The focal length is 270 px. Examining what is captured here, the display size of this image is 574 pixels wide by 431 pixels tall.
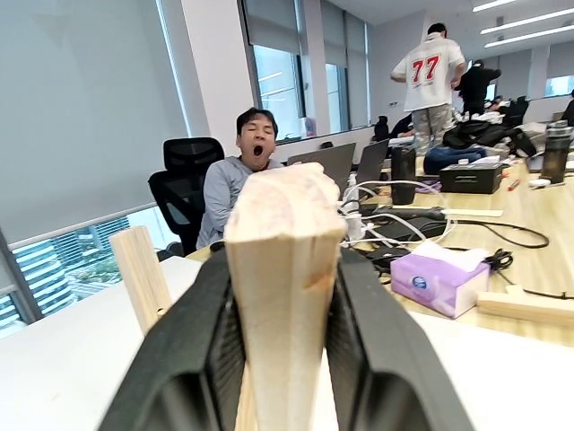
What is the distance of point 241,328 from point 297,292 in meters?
0.02

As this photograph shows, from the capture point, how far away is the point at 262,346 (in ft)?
0.24

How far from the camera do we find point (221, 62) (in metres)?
1.74

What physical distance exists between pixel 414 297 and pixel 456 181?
2.501ft

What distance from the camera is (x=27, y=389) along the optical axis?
405mm

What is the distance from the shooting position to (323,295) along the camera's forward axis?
0.07 m

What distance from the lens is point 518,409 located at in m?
0.28

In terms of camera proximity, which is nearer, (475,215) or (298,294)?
(298,294)

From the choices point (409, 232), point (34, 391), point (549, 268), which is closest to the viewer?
point (34, 391)

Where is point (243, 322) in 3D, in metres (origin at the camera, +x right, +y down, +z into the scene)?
(-0.011, 0.024, 0.070)

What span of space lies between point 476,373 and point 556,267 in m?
0.36

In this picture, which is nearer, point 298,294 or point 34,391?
point 298,294

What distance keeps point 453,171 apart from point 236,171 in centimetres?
87.1

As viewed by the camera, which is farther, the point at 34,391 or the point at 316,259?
the point at 34,391

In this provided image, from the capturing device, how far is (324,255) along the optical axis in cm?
6.2

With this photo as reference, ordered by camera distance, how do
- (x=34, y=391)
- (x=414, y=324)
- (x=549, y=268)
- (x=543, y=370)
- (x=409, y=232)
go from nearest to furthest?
(x=414, y=324) → (x=543, y=370) → (x=34, y=391) → (x=549, y=268) → (x=409, y=232)

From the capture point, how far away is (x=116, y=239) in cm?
20.4

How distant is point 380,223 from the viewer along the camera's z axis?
0.83 metres

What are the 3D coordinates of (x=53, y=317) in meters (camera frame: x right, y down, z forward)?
(-0.514, 0.190, 0.596)

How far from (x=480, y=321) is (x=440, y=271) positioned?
90 millimetres

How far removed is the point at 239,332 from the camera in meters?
0.07

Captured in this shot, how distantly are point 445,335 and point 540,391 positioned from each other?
115 millimetres

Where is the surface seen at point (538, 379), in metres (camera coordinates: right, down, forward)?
(0.290, 0.171, 0.308)
